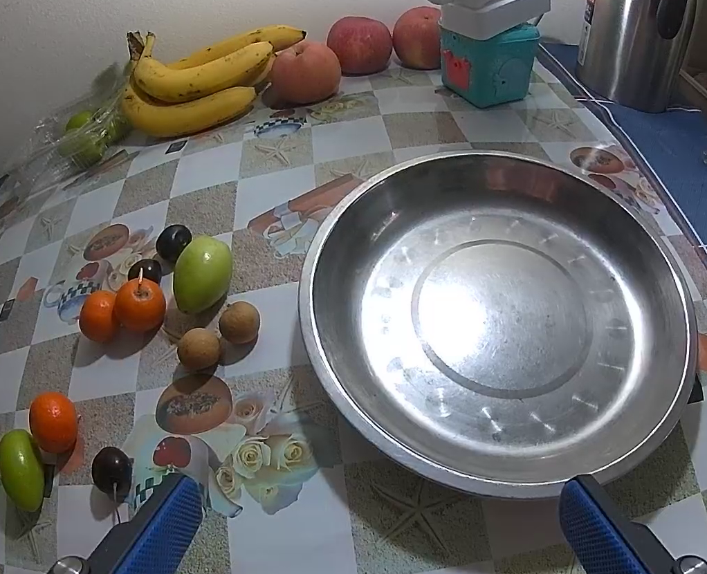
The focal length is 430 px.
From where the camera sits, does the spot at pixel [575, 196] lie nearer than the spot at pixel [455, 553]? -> No
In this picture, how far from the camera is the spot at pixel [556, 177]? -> 27.0 centimeters
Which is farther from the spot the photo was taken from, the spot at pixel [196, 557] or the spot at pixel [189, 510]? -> The spot at pixel [196, 557]
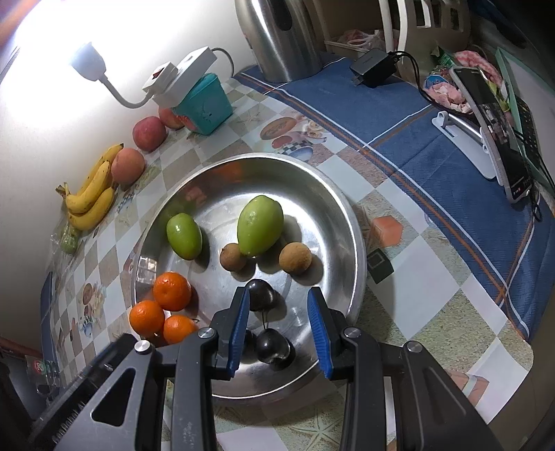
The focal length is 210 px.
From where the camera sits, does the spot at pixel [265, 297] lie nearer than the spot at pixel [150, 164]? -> Yes
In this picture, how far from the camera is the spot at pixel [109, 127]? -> 31.8 centimeters
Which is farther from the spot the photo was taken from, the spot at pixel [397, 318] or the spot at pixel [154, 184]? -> The spot at pixel [154, 184]
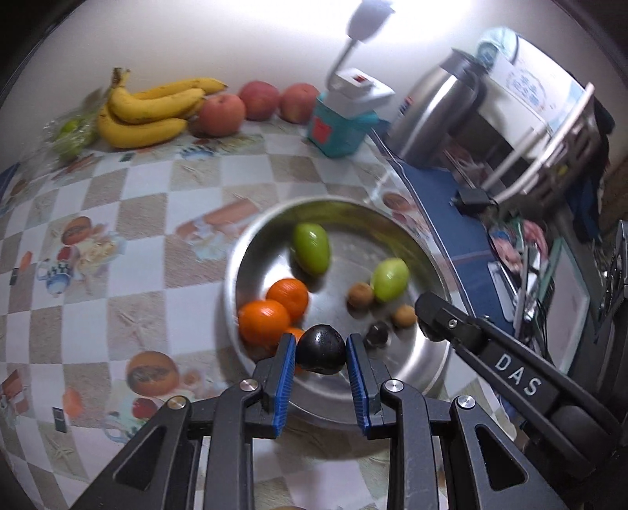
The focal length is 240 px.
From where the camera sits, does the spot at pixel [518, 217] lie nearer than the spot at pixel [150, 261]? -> No
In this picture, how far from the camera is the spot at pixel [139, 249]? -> 19.3 centimeters
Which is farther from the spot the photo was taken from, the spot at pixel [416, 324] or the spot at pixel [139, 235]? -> The spot at pixel [416, 324]
